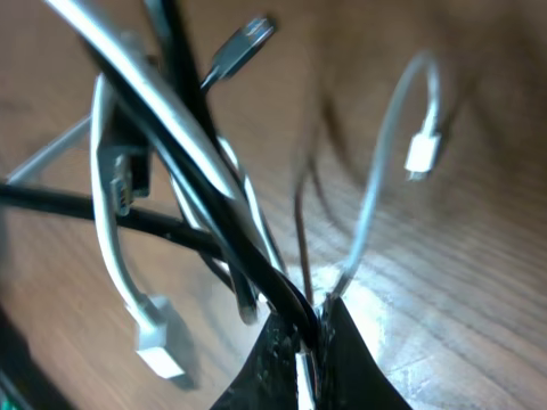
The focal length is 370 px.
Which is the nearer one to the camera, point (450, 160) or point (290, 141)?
point (450, 160)

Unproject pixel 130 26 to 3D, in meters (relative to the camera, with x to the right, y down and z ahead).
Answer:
(-0.098, -0.123, 0.261)

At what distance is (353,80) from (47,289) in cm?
29.2

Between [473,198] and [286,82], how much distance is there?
0.112 m

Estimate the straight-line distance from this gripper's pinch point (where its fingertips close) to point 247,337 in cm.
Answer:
13.0

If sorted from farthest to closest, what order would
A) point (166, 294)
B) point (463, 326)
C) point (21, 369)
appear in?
point (21, 369) → point (166, 294) → point (463, 326)

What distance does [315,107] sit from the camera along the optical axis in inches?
7.58

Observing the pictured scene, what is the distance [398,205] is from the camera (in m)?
0.172

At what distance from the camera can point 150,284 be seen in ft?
0.833

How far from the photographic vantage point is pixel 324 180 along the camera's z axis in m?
0.190

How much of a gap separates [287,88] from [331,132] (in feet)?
0.119

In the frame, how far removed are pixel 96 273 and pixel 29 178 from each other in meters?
0.115

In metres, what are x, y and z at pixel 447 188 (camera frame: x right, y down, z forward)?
(0.078, -0.007, 0.161)

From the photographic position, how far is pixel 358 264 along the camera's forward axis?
7.15 inches

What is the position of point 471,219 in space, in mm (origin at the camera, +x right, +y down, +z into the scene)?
(87, 6, 156)

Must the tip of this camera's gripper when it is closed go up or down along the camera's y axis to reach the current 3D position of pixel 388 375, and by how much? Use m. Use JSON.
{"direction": "down", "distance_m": 0.048}

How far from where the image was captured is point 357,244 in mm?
182

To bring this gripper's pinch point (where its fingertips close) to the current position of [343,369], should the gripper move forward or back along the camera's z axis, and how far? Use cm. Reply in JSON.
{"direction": "back", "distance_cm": 3.3}

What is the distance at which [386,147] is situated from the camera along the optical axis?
0.571ft

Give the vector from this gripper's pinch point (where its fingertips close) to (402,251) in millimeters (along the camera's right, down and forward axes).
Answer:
(55, -13, 76)

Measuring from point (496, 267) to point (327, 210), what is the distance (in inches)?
3.19

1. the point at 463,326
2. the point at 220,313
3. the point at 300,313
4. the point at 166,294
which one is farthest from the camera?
the point at 166,294

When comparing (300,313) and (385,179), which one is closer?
(300,313)

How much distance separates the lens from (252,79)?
21.1 cm

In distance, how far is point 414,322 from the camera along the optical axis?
0.553ft

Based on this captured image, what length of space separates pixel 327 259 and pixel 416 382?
7.1 centimetres

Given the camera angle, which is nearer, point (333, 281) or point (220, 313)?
point (333, 281)
